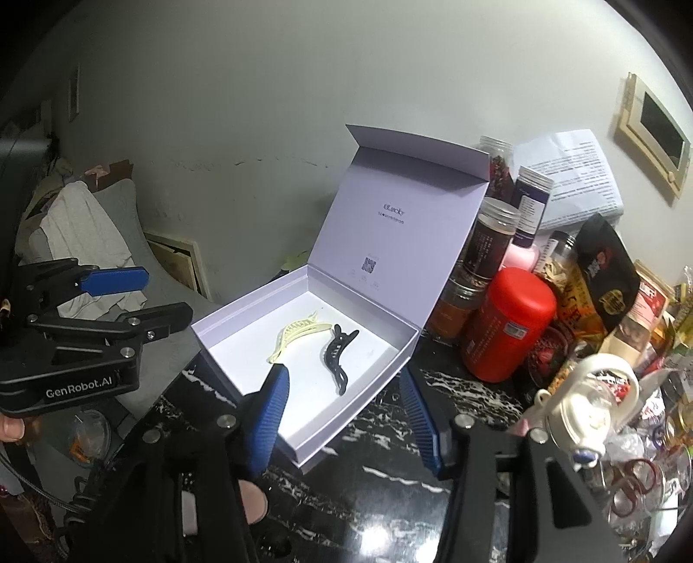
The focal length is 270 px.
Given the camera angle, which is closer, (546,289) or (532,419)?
(532,419)

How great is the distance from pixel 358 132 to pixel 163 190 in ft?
2.520

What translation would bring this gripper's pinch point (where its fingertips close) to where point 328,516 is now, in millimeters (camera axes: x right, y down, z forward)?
(-17, 187, 79)

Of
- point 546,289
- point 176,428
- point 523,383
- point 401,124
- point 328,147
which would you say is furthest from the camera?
point 328,147

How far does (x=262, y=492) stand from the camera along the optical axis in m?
0.221

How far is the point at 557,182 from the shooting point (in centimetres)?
30.0

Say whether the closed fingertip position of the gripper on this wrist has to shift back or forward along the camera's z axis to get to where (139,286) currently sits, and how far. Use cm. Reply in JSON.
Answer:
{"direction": "forward", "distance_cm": 3.4}

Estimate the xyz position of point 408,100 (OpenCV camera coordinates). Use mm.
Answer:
(114, -353, 365)

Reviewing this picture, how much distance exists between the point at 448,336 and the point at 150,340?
1.301 ft

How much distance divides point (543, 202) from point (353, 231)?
298 millimetres

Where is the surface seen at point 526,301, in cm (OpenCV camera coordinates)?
(22.0, 0.2, 26.8)

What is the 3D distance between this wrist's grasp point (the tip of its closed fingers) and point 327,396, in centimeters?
21.6

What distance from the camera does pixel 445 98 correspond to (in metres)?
0.338

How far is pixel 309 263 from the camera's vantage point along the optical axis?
0.451 meters

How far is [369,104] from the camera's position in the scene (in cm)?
39.5

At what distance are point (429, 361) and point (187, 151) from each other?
2.703 ft

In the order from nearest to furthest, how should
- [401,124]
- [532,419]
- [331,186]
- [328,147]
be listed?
[532,419] → [401,124] → [328,147] → [331,186]

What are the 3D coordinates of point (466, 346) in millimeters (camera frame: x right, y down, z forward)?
(184, 71, 368)

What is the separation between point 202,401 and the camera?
298 mm

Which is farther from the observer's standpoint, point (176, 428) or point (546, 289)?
point (546, 289)

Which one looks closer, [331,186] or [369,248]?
[369,248]

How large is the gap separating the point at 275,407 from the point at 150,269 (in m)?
0.935

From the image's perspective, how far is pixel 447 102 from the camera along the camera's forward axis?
0.341 meters

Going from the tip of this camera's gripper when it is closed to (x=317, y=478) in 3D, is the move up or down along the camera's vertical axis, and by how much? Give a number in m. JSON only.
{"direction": "down", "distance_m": 0.158}

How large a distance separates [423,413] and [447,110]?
0.476 meters

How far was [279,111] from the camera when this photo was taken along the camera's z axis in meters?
0.459

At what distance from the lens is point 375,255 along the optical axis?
1.253ft
